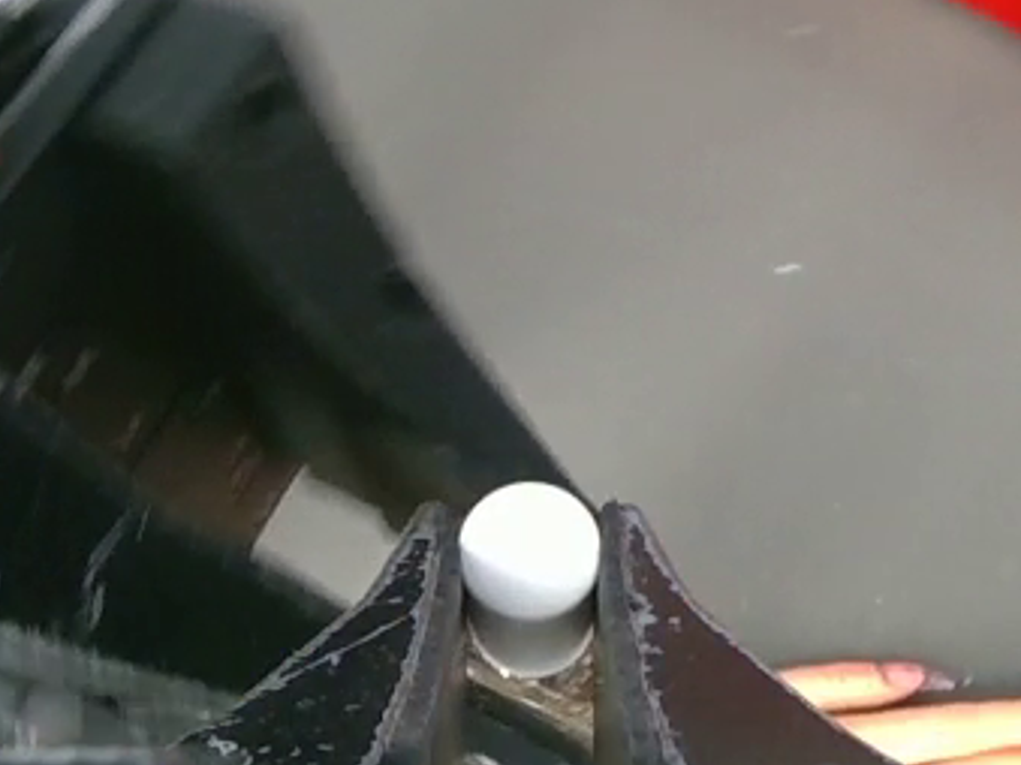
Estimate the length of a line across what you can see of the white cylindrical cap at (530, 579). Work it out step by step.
True size ≈ 2.2 cm
Endpoints: (530, 483), (530, 676)
Size in the image = 676 - 483 = 193 px
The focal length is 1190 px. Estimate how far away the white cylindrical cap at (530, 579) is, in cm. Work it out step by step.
Depth = focal length × true size / size in the image = 1190 × 2.2 / 193 = 13.6 cm
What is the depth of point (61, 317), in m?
0.129
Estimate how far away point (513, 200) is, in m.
0.510
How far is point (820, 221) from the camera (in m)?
0.474
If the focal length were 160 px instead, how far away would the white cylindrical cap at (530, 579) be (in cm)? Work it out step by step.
Depth = focal length × true size / size in the image = 160 × 2.2 / 193 = 1.8 cm
